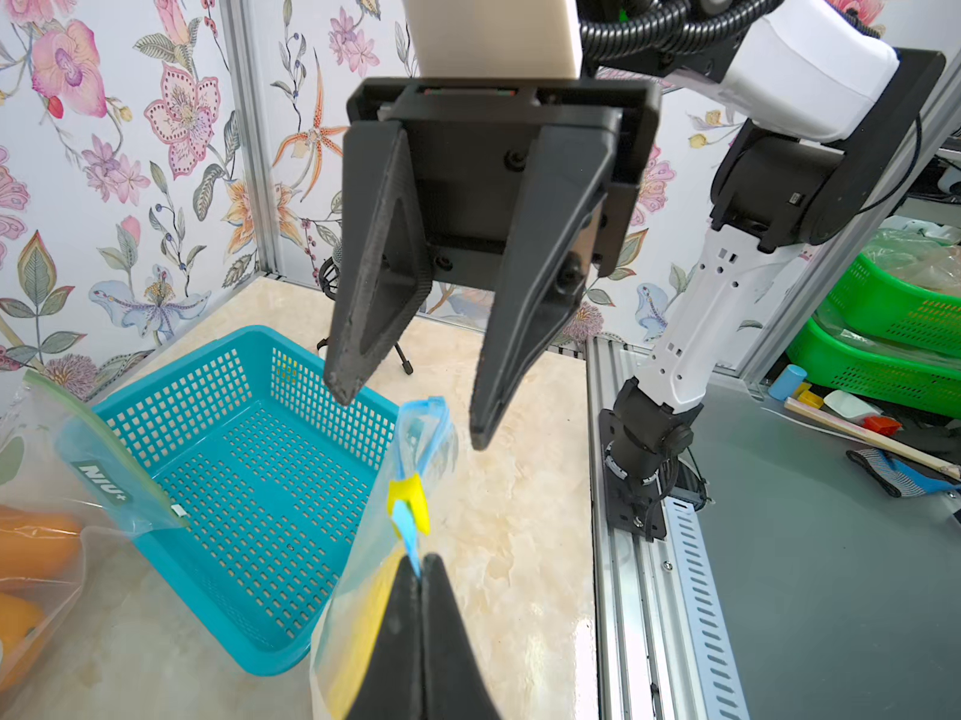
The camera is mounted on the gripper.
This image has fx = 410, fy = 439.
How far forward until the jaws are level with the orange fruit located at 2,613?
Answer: 127 millimetres or so.
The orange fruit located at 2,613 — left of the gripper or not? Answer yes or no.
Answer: Yes.
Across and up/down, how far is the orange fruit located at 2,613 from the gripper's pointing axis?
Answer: Shift 319 millimetres left and 217 millimetres down.
